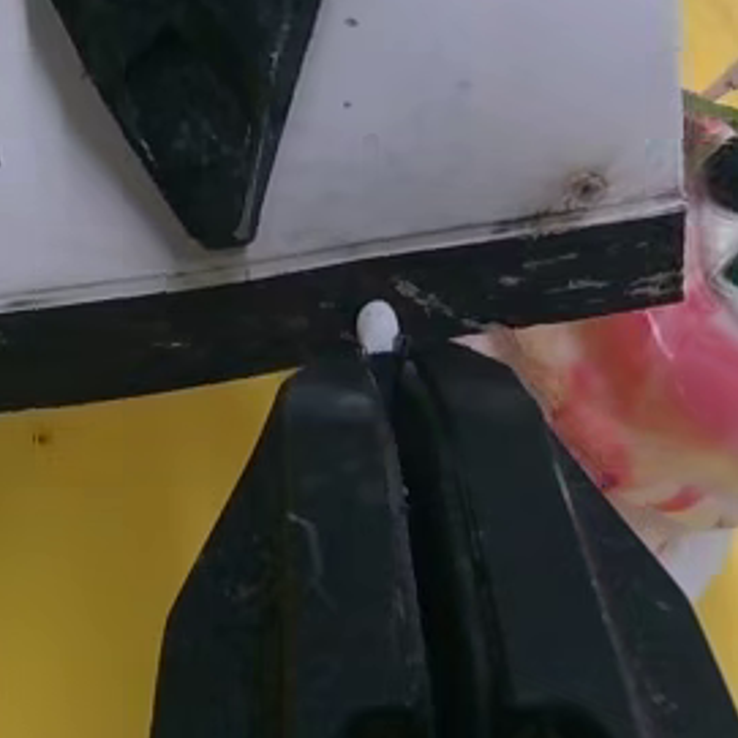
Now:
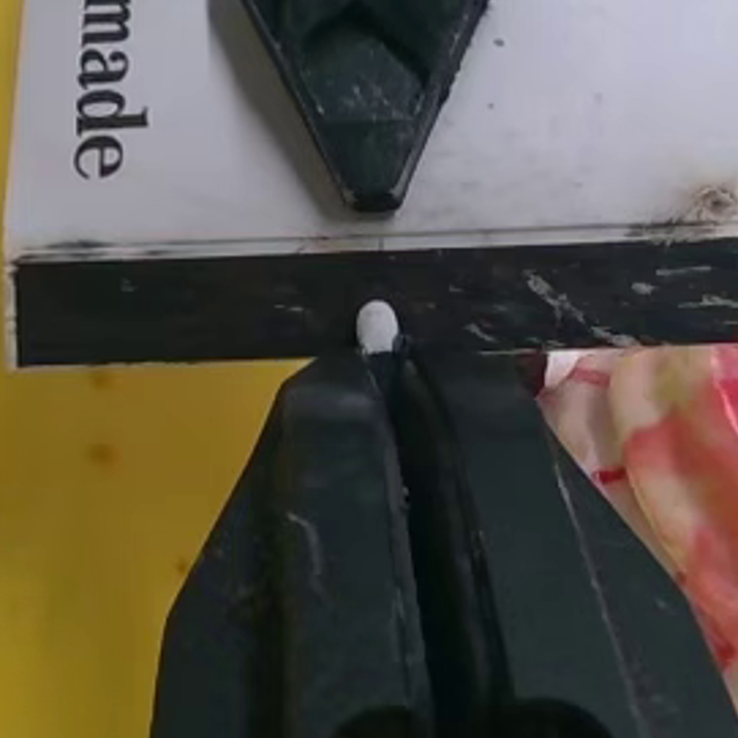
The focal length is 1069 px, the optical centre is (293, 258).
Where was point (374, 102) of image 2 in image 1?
moved
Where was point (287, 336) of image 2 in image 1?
moved
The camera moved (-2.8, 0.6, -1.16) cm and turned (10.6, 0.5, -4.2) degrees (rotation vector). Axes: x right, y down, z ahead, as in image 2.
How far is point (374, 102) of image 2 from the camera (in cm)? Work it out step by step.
Match in image 1: it moved, so can't triangulate
Depth by eye: about 10.5 cm
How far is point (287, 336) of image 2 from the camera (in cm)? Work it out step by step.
Match in image 1: it moved, so can't triangulate
Depth by eye: about 10.6 cm
